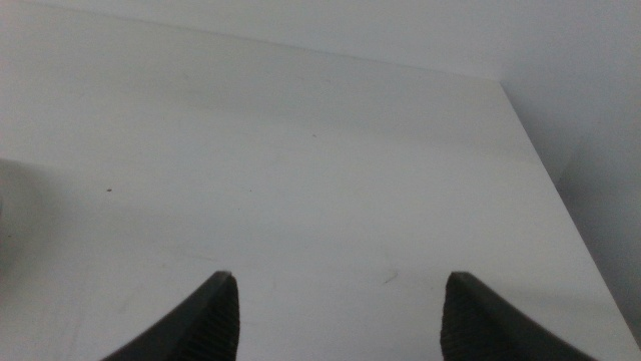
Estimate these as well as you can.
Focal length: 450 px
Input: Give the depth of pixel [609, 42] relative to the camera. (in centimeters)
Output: ~58.0 cm.
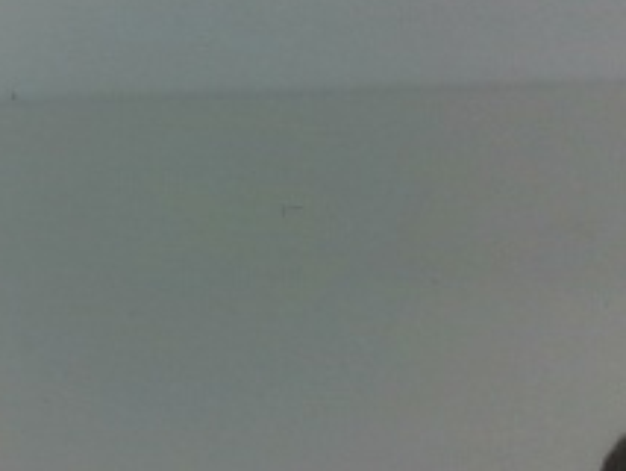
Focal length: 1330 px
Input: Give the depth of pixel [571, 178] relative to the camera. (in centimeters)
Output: ~59.7 cm.
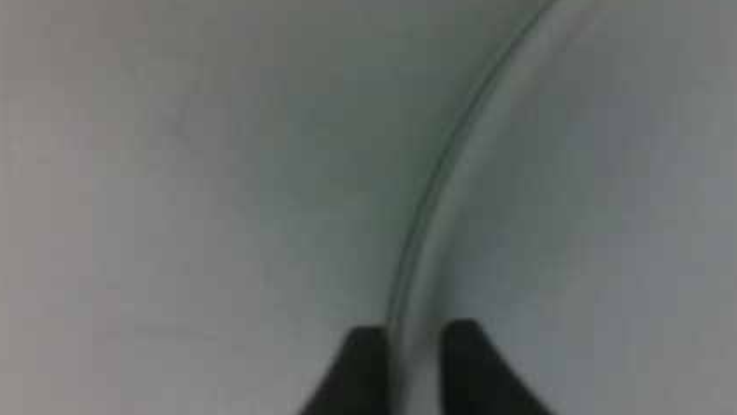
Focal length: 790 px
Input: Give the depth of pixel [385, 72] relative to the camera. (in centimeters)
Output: ~12.7 cm.
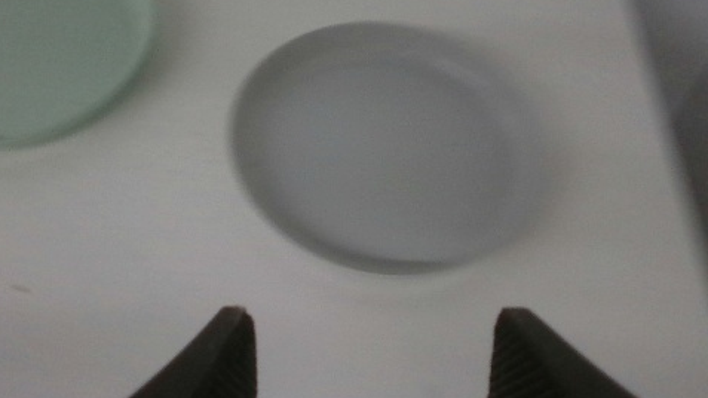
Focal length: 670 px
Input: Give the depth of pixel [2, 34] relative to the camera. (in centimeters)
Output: ~44.5 cm.
